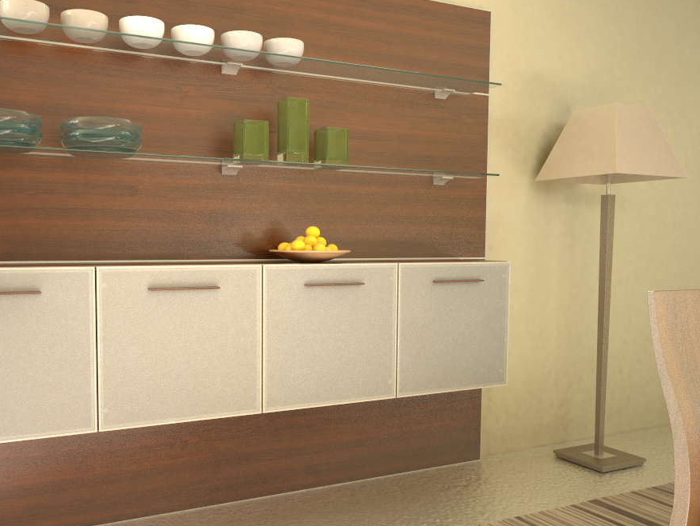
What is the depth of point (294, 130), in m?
2.829
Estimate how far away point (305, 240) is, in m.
2.838
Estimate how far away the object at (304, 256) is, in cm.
292.5
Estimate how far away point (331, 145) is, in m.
2.931
